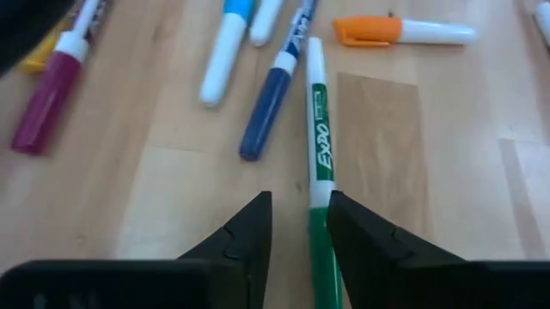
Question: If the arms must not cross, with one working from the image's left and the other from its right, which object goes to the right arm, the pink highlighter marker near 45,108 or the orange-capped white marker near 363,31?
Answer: The orange-capped white marker

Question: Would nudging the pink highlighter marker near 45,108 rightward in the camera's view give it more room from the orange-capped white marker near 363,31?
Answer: No

